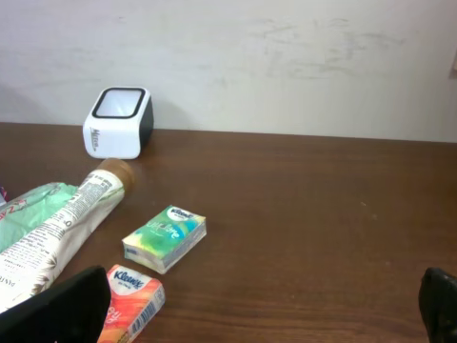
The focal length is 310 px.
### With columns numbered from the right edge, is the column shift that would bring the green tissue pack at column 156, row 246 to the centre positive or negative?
negative

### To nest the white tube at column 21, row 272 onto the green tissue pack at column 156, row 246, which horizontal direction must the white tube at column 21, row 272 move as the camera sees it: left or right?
right

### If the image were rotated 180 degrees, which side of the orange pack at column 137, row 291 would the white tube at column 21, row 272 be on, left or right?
right

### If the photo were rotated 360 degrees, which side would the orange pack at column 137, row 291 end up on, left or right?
left

